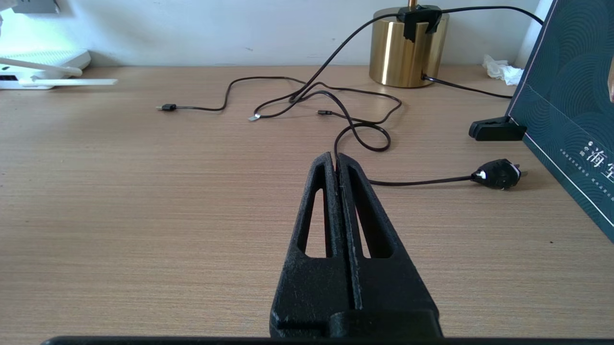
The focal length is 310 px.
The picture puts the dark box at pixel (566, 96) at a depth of 32.9 cm.
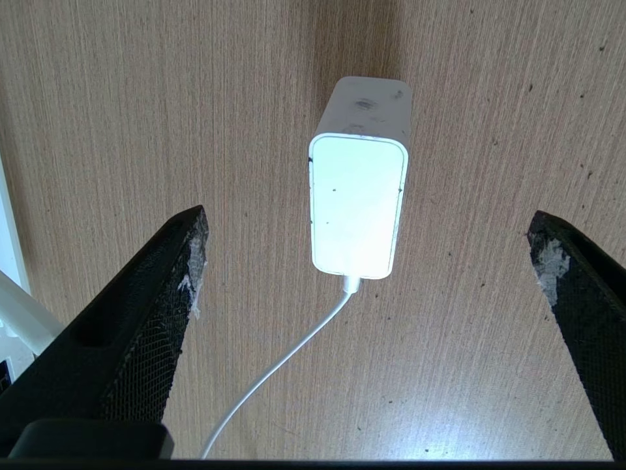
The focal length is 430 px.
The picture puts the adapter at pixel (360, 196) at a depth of 13.1 cm.
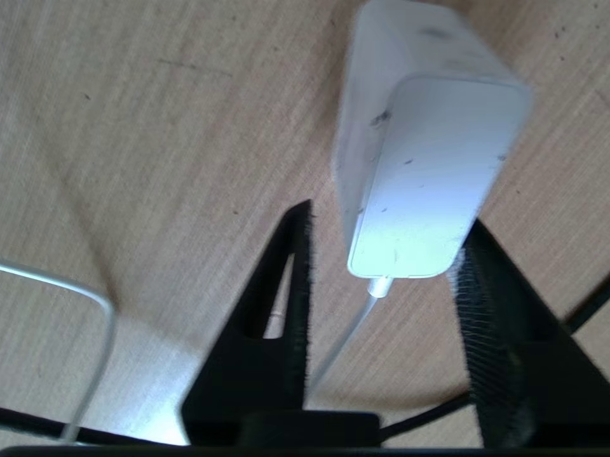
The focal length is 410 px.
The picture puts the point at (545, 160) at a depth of 14.1 cm.
